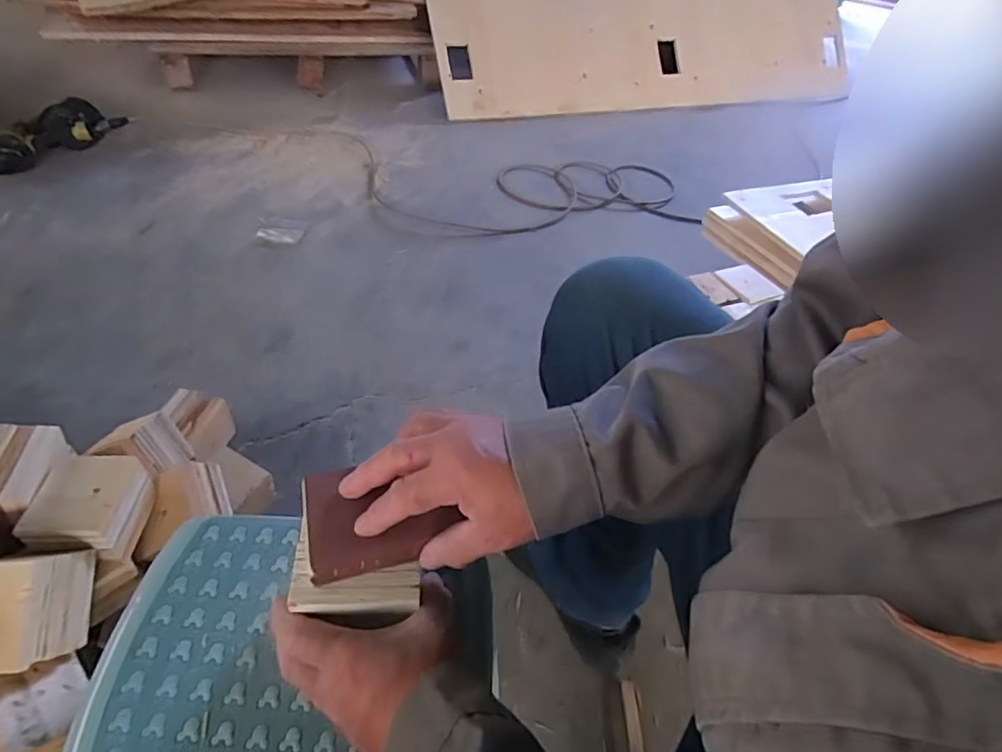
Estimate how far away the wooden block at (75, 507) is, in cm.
60.5
